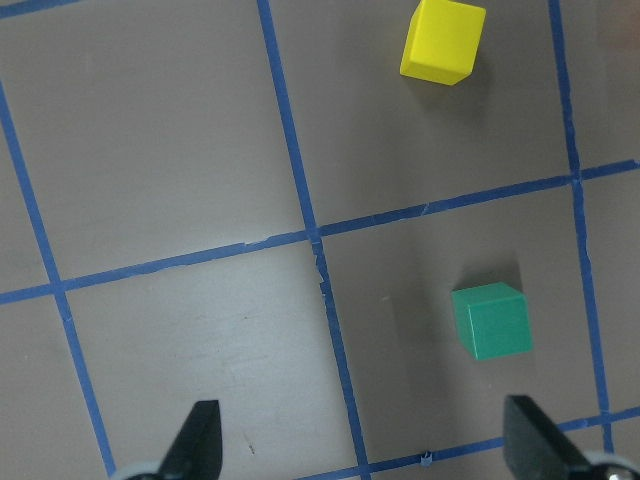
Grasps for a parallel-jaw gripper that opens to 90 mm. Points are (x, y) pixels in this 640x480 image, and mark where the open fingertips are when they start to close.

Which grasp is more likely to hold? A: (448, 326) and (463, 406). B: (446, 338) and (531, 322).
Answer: B

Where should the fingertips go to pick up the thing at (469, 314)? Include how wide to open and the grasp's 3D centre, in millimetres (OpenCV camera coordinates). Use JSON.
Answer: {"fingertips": [[440, 301], [533, 320]], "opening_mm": 87, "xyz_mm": [145, 64, 412]}

